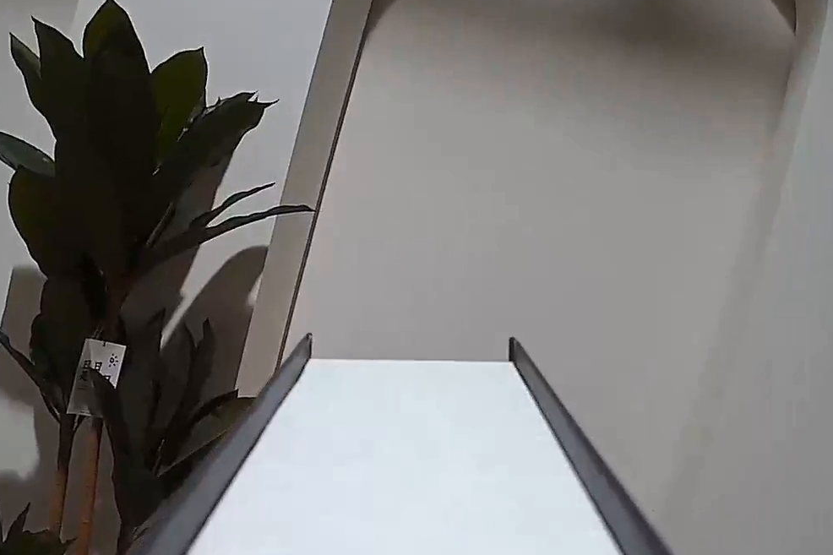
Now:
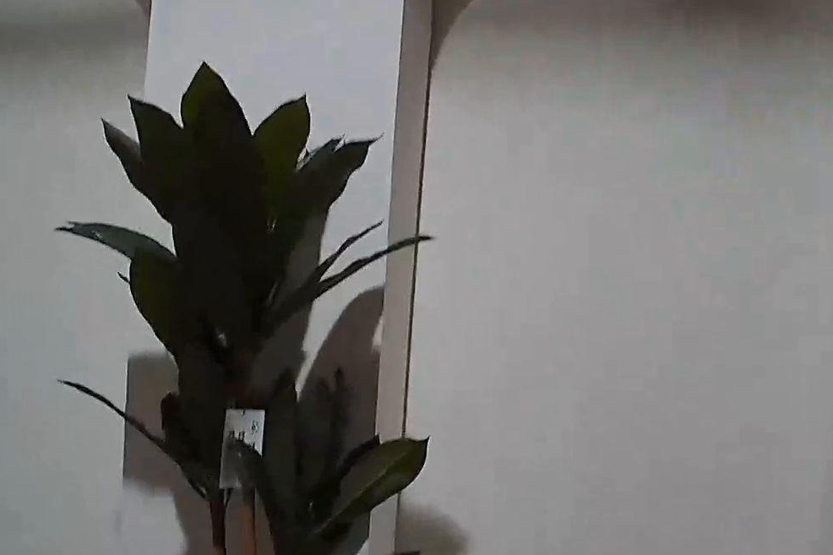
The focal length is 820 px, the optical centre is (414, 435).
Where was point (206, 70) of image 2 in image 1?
[112, 5]
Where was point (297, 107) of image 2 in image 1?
[195, 58]
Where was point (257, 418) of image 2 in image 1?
[117, 352]
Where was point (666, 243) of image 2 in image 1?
[555, 257]
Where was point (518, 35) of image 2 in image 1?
[455, 24]
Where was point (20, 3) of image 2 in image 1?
out of view
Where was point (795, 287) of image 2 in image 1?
[667, 323]
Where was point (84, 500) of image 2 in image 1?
out of view
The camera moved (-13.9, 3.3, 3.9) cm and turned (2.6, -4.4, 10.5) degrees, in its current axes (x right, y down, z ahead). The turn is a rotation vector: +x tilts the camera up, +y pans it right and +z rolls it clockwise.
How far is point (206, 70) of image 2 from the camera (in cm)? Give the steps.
Same point in image 1: (112, 5)
Lens distortion: too large to triangulate
Depth ≈ 105.9 cm
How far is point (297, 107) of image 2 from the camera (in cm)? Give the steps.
Same point in image 1: (195, 58)
Lens distortion: too large to triangulate
Depth ≈ 107.5 cm
